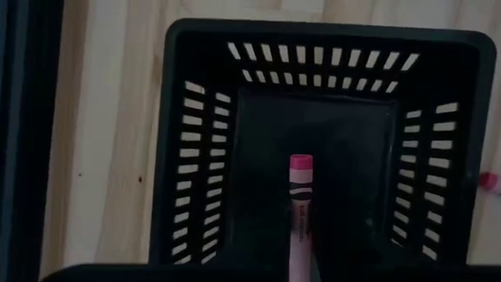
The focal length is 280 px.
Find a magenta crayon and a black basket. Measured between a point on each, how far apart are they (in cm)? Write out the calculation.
Magenta crayon: at (499, 185), depth ≈ 13.6 cm
Black basket: at (364, 96), depth ≈ 14.2 cm
Difference in the image plane ≈ 7.9 cm
Depth difference = 14.2 - 13.6 = 0.6 cm
Straight-line distance = √(difference in the image plane² + depth difference²) = √(7.9² + 0.6²) = 7.9 cm
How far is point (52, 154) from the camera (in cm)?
17.4
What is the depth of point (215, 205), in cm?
14.6
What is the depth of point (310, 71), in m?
0.124
